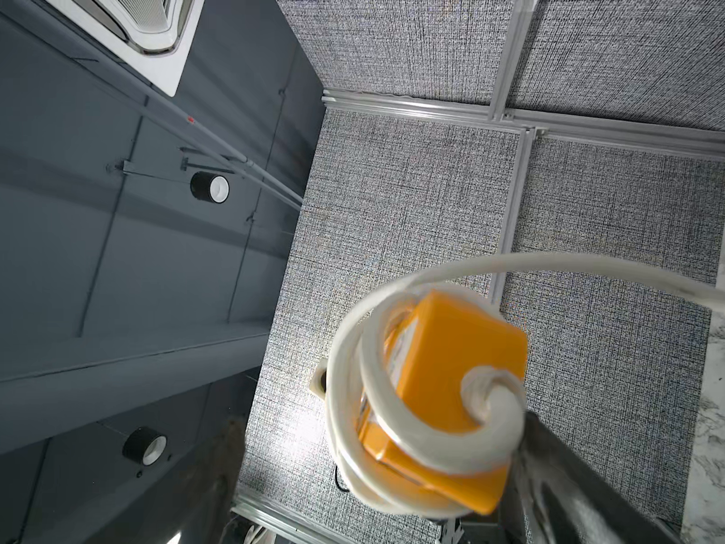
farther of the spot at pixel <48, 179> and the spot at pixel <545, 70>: spot at pixel <48, 179>
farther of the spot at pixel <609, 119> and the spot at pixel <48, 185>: spot at pixel <48, 185>
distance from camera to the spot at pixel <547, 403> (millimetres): 660
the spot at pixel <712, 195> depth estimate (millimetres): 614
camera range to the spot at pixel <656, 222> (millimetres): 638
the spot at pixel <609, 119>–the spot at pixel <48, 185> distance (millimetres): 2676
